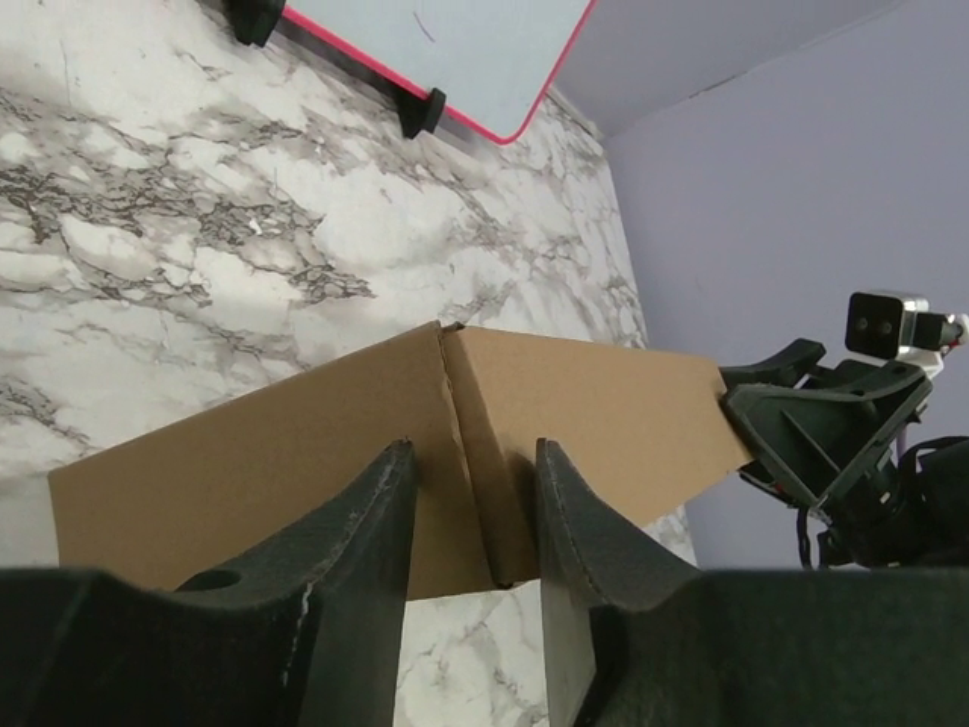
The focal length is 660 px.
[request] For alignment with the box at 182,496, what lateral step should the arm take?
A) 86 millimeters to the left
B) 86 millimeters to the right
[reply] A)
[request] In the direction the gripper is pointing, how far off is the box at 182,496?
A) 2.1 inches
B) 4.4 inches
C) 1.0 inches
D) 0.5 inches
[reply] D)
